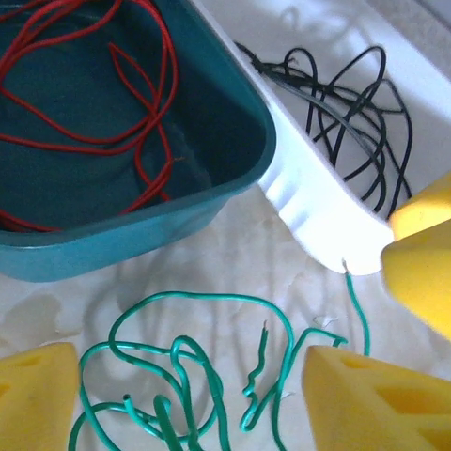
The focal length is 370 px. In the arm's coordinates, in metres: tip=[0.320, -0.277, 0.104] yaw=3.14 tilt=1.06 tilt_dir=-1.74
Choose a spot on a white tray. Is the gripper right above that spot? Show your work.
White tray: at (316, 216)
Spot straight below the gripper: (134, 407)
Gap right in the image ≈ 0.088 m
Gap up in the image ≈ 0.097 m
Image right, in the arm's axes = (cos(yaw), sin(yaw)) = (cos(3.14), sin(3.14)) = (-1.000, 0.002)
Image up, in the arm's axes = (-sin(yaw), cos(yaw)) = (-0.002, -1.000)
Move = gap right · image right + gap up · image up = 0.088 · (-1.000, 0.002) + 0.097 · (-0.002, -1.000) = (-0.088, -0.097) m
New position = tip + move = (0.320, -0.277) + (-0.088, -0.097) = (0.232, -0.374) m
Length of the move = √((-0.088)² + (-0.097)²) = 0.131 m
Lined up (within 0.02 m)? 0.131 ≥ 0.02, so no
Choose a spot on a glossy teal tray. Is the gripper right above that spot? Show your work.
Glossy teal tray: at (175, 211)
Spot straight below the gripper: (134, 407)
Gap right in the image ≈ 0.000 m
Gap up in the image ≈ 0.062 m
Image right, in the arm's axes = (cos(yaw), sin(yaw)) = (cos(3.14), sin(3.14)) = (-1.000, 0.002)
Image up, in the arm's axes = (-sin(yaw), cos(yaw)) = (-0.002, -1.000)
Move = gap right · image right + gap up · image up = 0.000 · (-1.000, 0.002) + 0.062 · (-0.002, -1.000) = (0.000, -0.062) m
New position = tip + move = (0.320, -0.277) + (0.000, -0.062) = (0.320, -0.339) m
Length of the move = √(0.000² + (-0.062)²) = 0.062 m
Lined up (within 0.02 m)? 0.062 ≥ 0.02, so no
